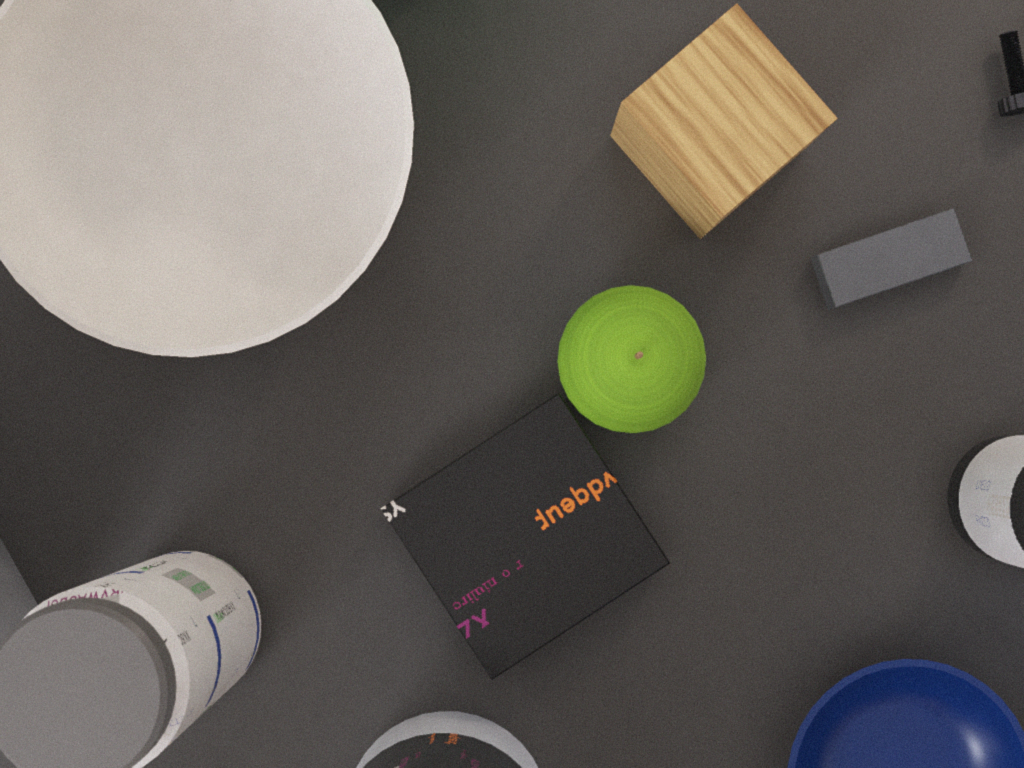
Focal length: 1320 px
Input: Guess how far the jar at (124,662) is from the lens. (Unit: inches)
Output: ~16.6 in
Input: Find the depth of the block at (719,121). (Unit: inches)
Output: ~20.3 in
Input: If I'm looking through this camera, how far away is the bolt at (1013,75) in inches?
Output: ~22.2 in
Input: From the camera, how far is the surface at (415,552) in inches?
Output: ~21.4 in
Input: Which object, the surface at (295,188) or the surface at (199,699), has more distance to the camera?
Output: the surface at (295,188)
